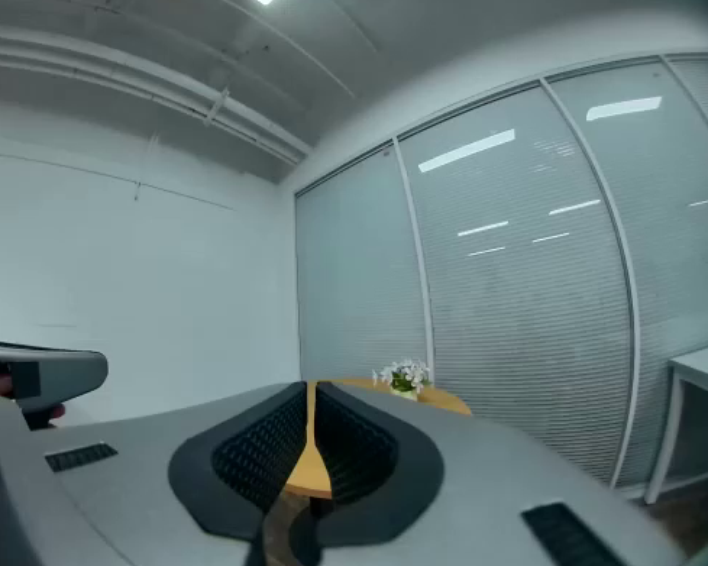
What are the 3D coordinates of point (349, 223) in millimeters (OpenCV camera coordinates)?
(-26, -437, 1576)

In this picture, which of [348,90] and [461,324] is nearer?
[461,324]

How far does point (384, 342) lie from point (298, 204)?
1.39 meters

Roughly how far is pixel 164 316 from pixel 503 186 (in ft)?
7.00

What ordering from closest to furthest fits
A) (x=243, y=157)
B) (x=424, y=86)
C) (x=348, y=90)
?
1. (x=424, y=86)
2. (x=348, y=90)
3. (x=243, y=157)

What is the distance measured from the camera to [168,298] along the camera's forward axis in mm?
1089

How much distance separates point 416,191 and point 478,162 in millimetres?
414

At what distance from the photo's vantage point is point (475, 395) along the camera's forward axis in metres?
1.06

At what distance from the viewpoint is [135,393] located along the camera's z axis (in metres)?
0.81

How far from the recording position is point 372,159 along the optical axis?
59.33 inches

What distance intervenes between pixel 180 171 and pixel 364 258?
1.56 m

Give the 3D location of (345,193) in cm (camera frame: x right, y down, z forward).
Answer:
(-5.6, -69.6, 161.6)

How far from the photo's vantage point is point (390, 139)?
55.60 inches

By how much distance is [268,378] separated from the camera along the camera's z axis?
1584mm

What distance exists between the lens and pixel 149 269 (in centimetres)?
101.2

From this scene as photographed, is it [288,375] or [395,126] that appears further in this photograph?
[288,375]

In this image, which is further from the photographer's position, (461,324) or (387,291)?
(387,291)

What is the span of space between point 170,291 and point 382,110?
2042mm

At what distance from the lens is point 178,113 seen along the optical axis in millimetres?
1205

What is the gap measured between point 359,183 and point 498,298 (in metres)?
1.19

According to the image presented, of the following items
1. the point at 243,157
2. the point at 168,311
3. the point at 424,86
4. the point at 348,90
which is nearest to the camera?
the point at 168,311

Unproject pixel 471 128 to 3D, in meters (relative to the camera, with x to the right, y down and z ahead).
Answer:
(0.765, -0.944, 1.130)

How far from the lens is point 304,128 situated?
190.7 centimetres
